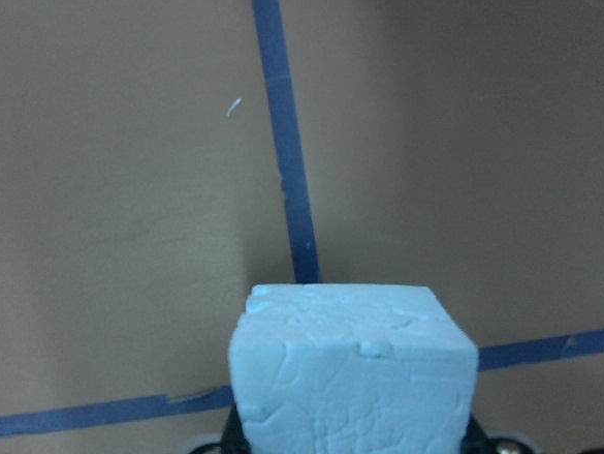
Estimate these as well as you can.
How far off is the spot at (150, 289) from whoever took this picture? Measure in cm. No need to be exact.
About 19 centimetres from the camera.
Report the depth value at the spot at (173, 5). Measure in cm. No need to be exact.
The spot at (173, 5) sits about 18 centimetres away.
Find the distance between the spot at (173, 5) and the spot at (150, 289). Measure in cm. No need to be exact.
approx 11 centimetres
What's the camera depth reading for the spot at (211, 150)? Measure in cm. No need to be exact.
Approximately 19 centimetres.
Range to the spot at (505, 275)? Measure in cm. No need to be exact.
Depth: 19 centimetres.
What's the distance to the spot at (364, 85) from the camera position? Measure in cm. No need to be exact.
Estimated at 18 centimetres.
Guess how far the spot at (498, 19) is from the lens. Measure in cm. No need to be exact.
Somewhere near 18 centimetres.
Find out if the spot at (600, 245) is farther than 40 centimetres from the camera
no
